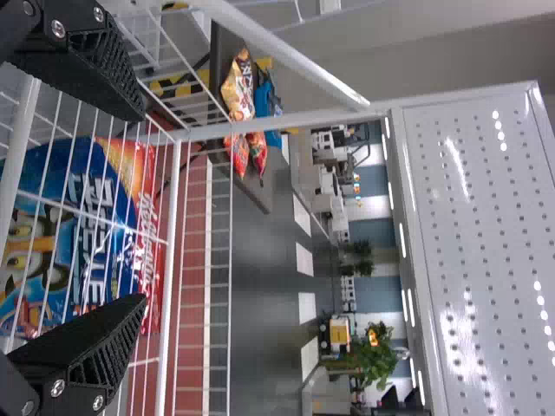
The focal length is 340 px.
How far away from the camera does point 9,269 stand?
406 millimetres

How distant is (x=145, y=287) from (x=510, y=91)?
1.862 ft

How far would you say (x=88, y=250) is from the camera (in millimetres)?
427

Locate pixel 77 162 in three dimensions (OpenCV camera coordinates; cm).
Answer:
(-26.2, -5.6, 43.7)

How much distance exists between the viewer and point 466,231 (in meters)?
0.420

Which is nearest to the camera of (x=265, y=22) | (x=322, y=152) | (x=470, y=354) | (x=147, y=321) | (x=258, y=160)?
(x=470, y=354)

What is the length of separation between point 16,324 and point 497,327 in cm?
53.9

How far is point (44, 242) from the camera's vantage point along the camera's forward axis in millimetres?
418

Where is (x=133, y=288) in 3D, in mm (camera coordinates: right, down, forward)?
(-197, 110, 456)

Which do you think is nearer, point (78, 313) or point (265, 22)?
point (78, 313)

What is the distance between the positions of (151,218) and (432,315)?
397 mm

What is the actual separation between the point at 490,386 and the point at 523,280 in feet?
0.408

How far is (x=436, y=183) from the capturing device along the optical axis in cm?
44.5

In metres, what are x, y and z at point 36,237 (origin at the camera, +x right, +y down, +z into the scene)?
(-0.302, 0.040, 0.419)

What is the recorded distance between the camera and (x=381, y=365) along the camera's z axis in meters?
6.926

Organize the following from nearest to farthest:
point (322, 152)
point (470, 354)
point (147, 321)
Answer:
point (470, 354), point (147, 321), point (322, 152)

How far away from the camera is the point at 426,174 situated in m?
0.452

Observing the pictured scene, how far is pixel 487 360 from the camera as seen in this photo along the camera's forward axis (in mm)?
377

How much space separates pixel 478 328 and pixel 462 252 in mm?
88

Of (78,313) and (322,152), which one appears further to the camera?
(322,152)

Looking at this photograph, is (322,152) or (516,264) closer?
(516,264)

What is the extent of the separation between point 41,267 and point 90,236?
0.214 feet

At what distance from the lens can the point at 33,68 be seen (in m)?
0.108
